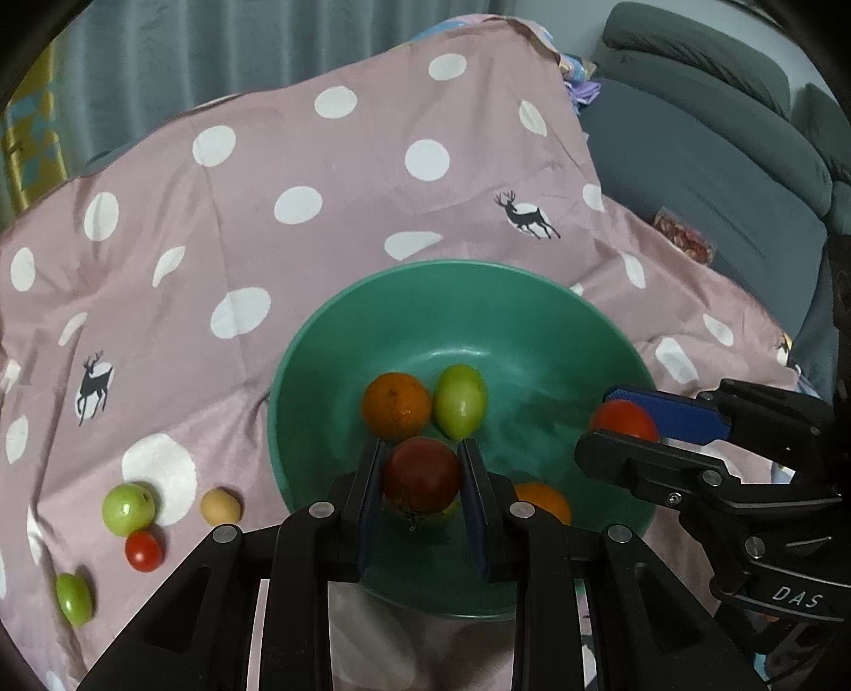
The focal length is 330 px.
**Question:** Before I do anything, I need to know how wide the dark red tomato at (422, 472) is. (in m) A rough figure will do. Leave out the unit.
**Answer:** 0.03

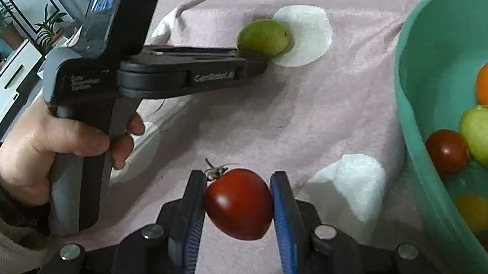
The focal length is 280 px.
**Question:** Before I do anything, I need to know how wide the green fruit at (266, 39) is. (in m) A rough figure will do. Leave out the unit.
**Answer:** 0.05

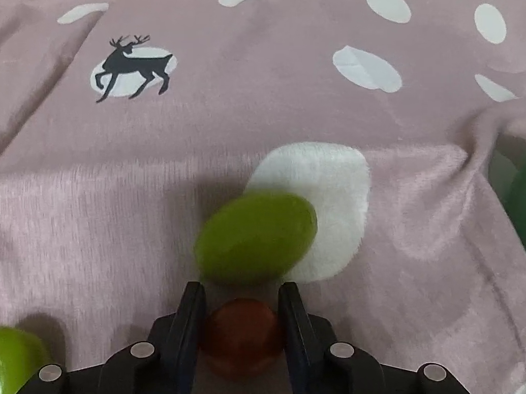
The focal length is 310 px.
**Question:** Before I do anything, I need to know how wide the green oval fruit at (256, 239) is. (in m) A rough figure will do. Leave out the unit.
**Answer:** 0.05

